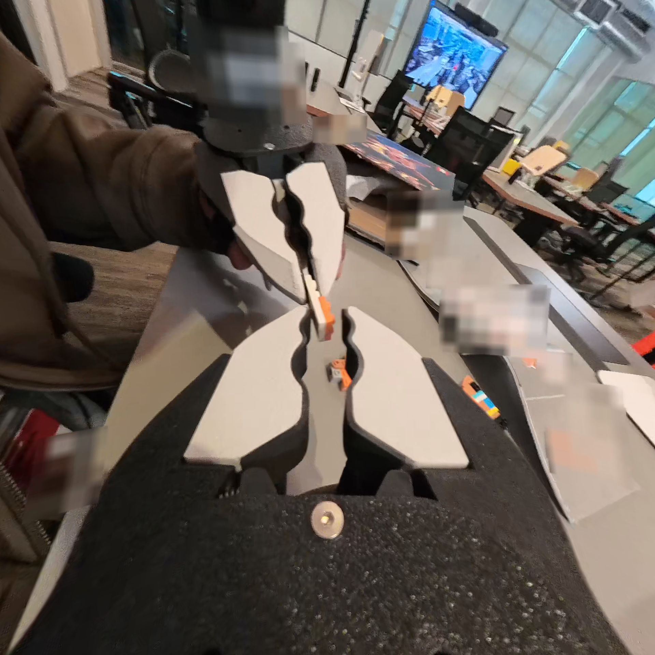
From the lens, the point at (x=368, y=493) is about 0.19 m away.
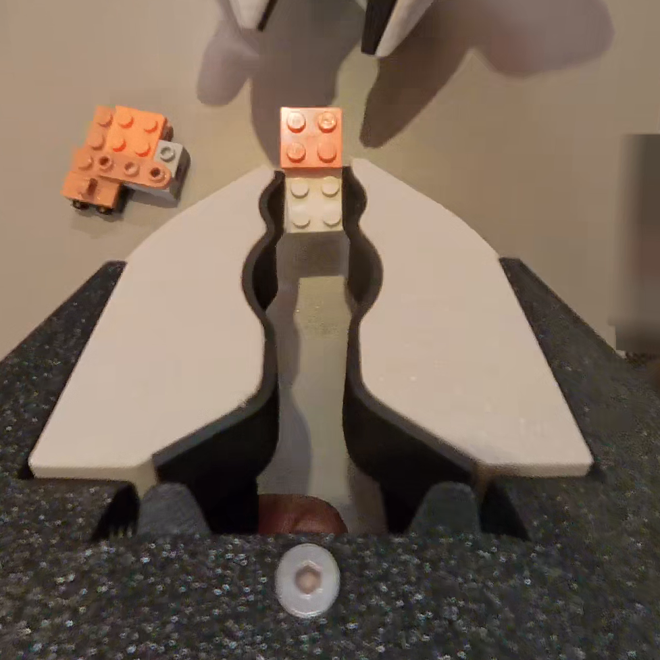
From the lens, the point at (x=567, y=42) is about 0.17 m away.
